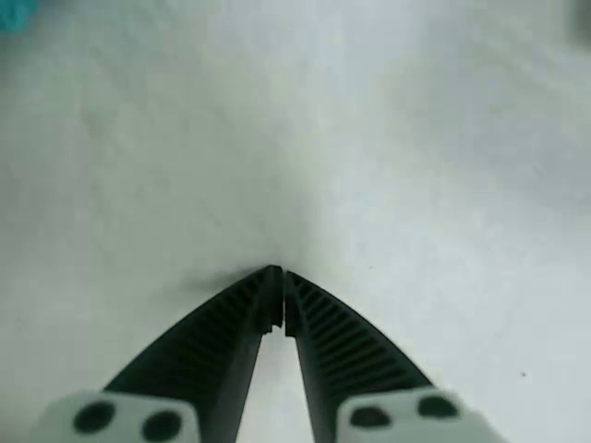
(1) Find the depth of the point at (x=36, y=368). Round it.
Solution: 12 cm
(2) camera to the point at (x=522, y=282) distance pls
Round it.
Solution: 13 cm
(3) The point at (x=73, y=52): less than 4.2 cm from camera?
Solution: no
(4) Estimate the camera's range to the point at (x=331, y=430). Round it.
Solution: 8 cm
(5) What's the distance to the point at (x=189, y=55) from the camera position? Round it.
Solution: 10 cm
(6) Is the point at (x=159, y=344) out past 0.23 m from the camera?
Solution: no
